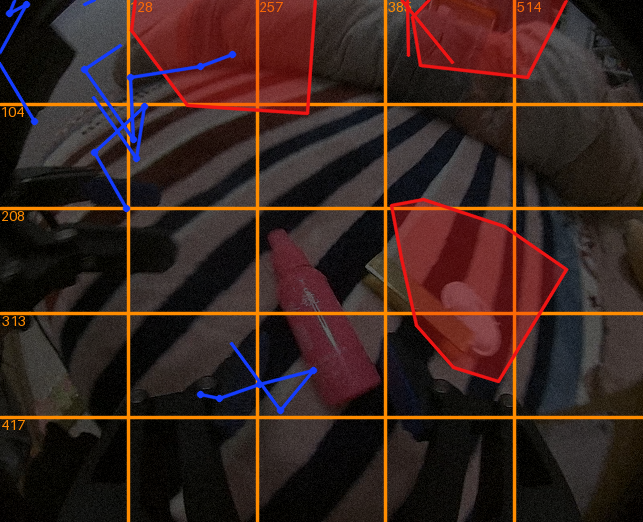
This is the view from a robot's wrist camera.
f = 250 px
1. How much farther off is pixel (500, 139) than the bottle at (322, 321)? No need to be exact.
About 19 cm.
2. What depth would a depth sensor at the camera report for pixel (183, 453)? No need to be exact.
Estimated at 4 cm.
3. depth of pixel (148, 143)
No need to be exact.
Pixel (148, 143) sits about 25 cm away.
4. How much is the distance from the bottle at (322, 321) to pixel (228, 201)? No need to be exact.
roughly 14 cm
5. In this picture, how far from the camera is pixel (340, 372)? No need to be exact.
Looks like 12 cm.
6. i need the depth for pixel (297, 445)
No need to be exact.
11 cm, roughly.
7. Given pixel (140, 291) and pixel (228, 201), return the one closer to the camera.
The closer one is pixel (140, 291).
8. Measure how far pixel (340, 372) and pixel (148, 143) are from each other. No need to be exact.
About 37 cm.
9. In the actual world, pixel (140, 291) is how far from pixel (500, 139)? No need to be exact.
roughly 56 cm
